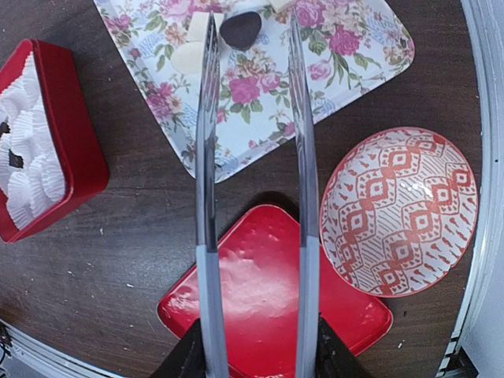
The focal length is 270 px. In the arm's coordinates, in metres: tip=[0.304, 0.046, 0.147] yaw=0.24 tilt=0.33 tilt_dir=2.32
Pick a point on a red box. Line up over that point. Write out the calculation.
Red box: pixel (81, 157)
Spot straight below the gripper: (285, 231)
Offset right in the picture ~ -0.179 m
Offset up in the picture ~ 0.069 m
Picture right, in the arm's axes = (cos(yaw), sin(yaw)) = (cos(0.24), sin(0.24)) = (0.971, 0.238)
Picture up, in the arm's axes = (-sin(yaw), cos(yaw)) = (-0.238, 0.971)
Move = offset right * picture right + offset up * picture up = -0.179 * (0.971, 0.238) + 0.069 * (-0.238, 0.971) = (-0.190, 0.024) m
Goal = tip + move = (0.304, 0.046) + (-0.190, 0.024) = (0.114, 0.070) m
Length of the move = sqrt((-0.190)**2 + 0.024**2) = 0.192 m
Lined up before the move (within 0.02 m)? 0.192 >= 0.02, so no
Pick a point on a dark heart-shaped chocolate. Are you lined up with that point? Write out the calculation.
Dark heart-shaped chocolate: pixel (240, 29)
Spot straight below the gripper: (285, 231)
Offset right in the picture ~ -0.028 m
Offset up in the picture ~ 0.162 m
Picture right, in the arm's axes = (cos(yaw), sin(yaw)) = (cos(0.24), sin(0.24)) = (0.971, 0.238)
Picture up, in the arm's axes = (-sin(yaw), cos(yaw)) = (-0.238, 0.971)
Move = offset right * picture right + offset up * picture up = -0.028 * (0.971, 0.238) + 0.162 * (-0.238, 0.971) = (-0.066, 0.151) m
Goal = tip + move = (0.304, 0.046) + (-0.066, 0.151) = (0.238, 0.197) m
Length of the move = sqrt((-0.066)**2 + 0.151**2) = 0.165 m
Lined up (within 0.02 m)? 0.165 >= 0.02, so no
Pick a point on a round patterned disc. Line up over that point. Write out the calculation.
Round patterned disc: pixel (399, 210)
Spot straight below the gripper: (285, 231)
Offset right in the picture ~ 0.096 m
Offset up in the picture ~ 0.019 m
Picture right, in the arm's axes = (cos(yaw), sin(yaw)) = (cos(0.24), sin(0.24)) = (0.971, 0.238)
Picture up, in the arm's axes = (-sin(yaw), cos(yaw)) = (-0.238, 0.971)
Move = offset right * picture right + offset up * picture up = 0.096 * (0.971, 0.238) + 0.019 * (-0.238, 0.971) = (0.089, 0.041) m
Goal = tip + move = (0.304, 0.046) + (0.089, 0.041) = (0.393, 0.087) m
Length of the move = sqrt(0.089**2 + 0.041**2) = 0.098 m
Lined up before the move (within 0.02 m)? 0.098 >= 0.02, so no
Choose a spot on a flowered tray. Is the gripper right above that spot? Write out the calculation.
Flowered tray: pixel (359, 46)
Spot straight below the gripper: (285, 231)
Offset right in the picture ~ 0.065 m
Offset up in the picture ~ 0.153 m
Picture right, in the arm's axes = (cos(yaw), sin(yaw)) = (cos(0.24), sin(0.24)) = (0.971, 0.238)
Picture up, in the arm's axes = (-sin(yaw), cos(yaw)) = (-0.238, 0.971)
Move = offset right * picture right + offset up * picture up = 0.065 * (0.971, 0.238) + 0.153 * (-0.238, 0.971) = (0.027, 0.164) m
Goal = tip + move = (0.304, 0.046) + (0.027, 0.164) = (0.331, 0.210) m
Length of the move = sqrt(0.027**2 + 0.164**2) = 0.166 m
Lined up (within 0.02 m)? 0.166 >= 0.02, so no
